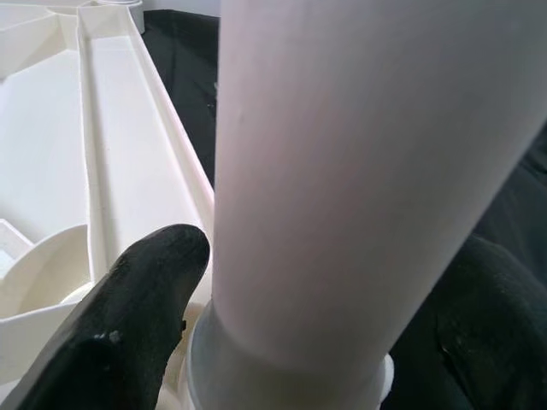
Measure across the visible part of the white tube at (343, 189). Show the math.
Actual size ≈ 4.7 cm
Edge pixels: (216, 186), (494, 193)
Size in pixels = √((494 − 216)² + (193 − 186)²) = 278 px
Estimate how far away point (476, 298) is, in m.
0.068
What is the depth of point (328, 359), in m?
0.067
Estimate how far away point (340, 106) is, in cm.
4.7
